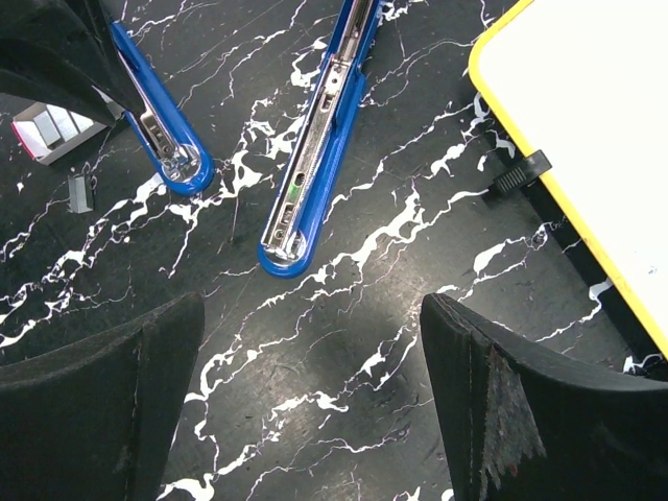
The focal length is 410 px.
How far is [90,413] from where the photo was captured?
3.02 inches

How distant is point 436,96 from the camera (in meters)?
0.287

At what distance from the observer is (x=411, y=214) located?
10.85 inches

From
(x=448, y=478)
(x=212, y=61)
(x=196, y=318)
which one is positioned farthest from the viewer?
(x=212, y=61)

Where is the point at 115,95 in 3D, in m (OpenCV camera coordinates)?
(-0.115, -0.083, 0.213)

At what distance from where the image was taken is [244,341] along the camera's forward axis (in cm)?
27.3

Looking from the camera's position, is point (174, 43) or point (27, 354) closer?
point (27, 354)

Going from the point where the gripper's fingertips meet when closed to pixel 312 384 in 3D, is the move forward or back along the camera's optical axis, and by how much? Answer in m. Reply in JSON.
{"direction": "forward", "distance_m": 0.115}

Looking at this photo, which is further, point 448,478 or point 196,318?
point 448,478

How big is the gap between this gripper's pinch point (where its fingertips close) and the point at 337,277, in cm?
12.5

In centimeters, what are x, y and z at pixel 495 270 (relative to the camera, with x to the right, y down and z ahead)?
(10.4, 1.1, 26.5)

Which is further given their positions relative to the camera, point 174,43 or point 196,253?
point 174,43

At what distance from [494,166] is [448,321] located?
192 millimetres

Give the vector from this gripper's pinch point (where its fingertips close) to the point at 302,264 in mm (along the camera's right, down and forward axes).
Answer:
(-13, -10, 121)

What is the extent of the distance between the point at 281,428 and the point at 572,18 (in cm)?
29.6

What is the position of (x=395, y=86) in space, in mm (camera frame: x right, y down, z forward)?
(43, -120, 291)

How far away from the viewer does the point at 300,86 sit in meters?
0.297

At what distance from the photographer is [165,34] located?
315 mm

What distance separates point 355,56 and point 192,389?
0.246m

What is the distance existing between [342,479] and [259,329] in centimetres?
10.8

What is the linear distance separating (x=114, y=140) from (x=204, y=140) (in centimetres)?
7.0

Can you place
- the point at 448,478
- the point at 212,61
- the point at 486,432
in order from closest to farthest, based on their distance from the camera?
1. the point at 486,432
2. the point at 448,478
3. the point at 212,61

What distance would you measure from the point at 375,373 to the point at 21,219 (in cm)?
28.1

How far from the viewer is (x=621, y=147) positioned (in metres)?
0.221

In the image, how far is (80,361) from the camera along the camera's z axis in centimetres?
8.1

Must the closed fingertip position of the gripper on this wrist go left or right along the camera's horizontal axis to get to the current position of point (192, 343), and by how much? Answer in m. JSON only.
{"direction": "left", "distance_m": 0.039}

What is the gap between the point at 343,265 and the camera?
0.275 metres
